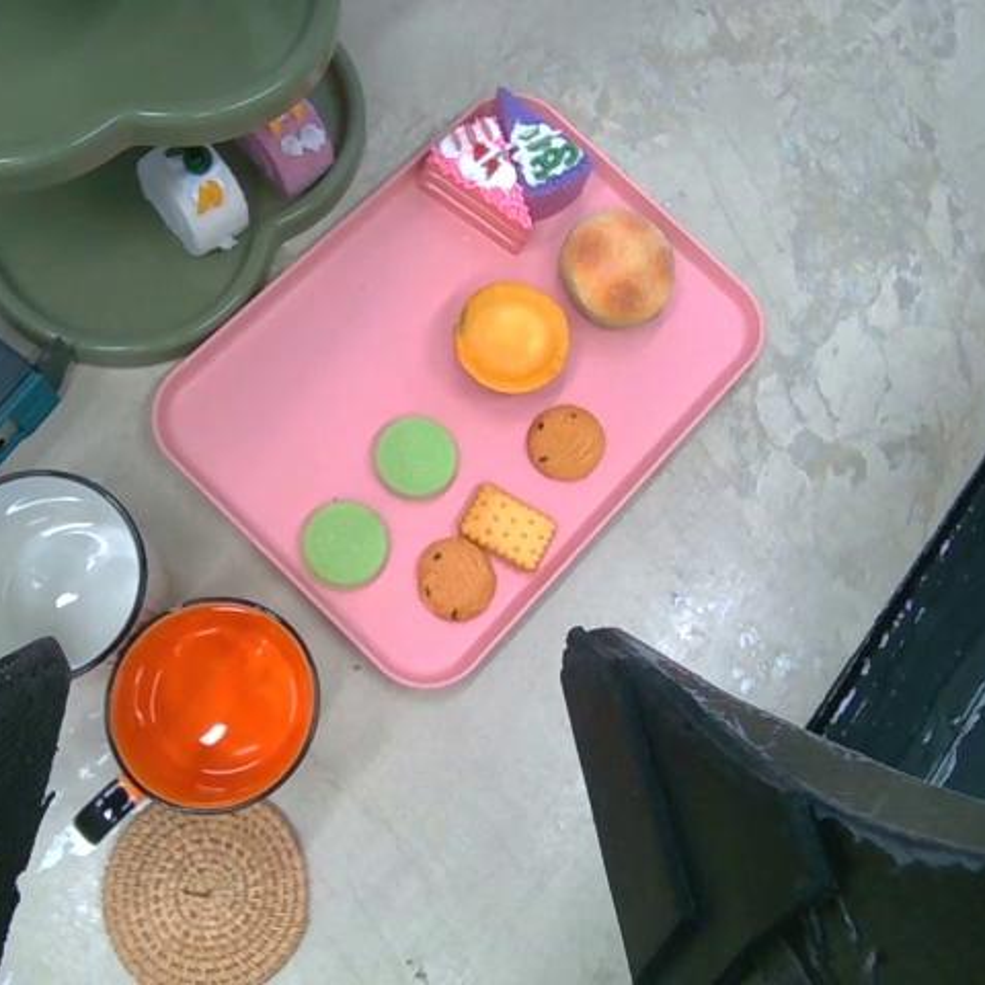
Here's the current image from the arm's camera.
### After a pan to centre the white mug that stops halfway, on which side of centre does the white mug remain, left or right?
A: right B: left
B

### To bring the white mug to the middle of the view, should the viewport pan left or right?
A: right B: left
B

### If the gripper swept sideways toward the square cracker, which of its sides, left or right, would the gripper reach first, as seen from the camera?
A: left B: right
A

